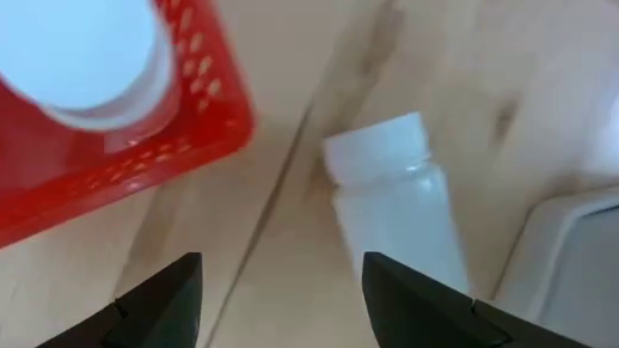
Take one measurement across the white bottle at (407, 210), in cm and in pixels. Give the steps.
Physical size: about 3.8 cm
Opposite edges: (342, 226), (449, 201)
Size in the image = sqrt((449 - 342)^2 + (226 - 201)^2) = 110 px
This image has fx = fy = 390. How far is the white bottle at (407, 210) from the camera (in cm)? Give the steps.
Depth = focal length * physical size / size in the image = 390 * 3.8 / 110 = 13.5 cm
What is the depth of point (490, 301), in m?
0.18
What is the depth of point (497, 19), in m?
0.17
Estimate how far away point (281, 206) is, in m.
0.16
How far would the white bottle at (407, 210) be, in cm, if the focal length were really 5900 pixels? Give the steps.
Depth = focal length * physical size / size in the image = 5900 * 3.8 / 110 = 203.8 cm
